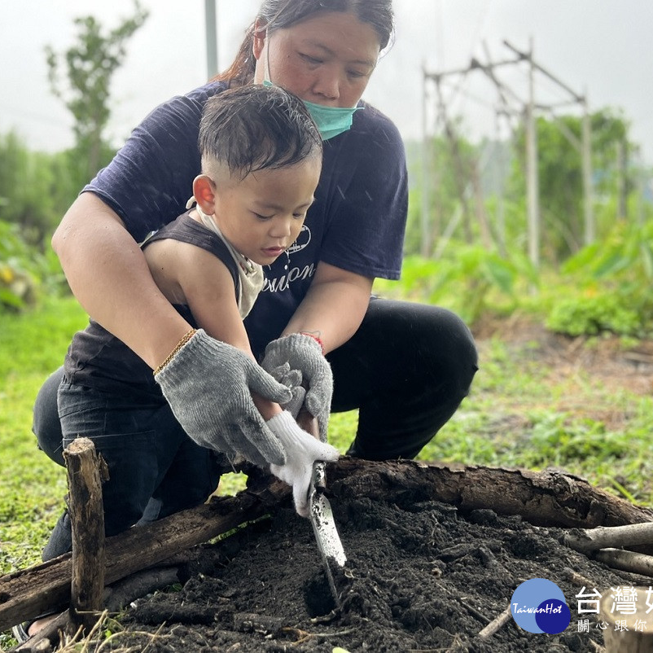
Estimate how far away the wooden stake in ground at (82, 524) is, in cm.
136.2
